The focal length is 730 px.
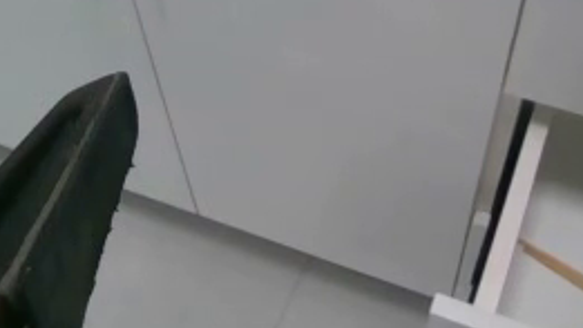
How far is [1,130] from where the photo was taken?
1112 millimetres

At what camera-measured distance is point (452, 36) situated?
591 millimetres

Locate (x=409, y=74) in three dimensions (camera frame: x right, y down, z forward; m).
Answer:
(0.106, -0.080, 0.645)

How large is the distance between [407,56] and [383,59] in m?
0.024

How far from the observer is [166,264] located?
1115 millimetres

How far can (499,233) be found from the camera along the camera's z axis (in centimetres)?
60.3

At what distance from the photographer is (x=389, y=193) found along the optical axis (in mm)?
801

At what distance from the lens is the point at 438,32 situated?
593 millimetres

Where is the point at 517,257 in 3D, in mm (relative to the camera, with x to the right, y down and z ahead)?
(231, 96, 735)

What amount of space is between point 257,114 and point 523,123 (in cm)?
28.6

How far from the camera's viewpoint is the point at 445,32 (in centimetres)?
58.9

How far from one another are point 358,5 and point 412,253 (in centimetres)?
37.4

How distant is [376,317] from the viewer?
41.21 inches

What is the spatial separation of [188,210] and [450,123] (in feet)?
1.598

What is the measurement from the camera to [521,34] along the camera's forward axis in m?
0.557

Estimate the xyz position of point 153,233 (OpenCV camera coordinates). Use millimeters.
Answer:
(-210, 105, 1144)

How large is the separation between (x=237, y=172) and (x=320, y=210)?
0.112 meters

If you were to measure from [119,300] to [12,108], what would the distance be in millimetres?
311
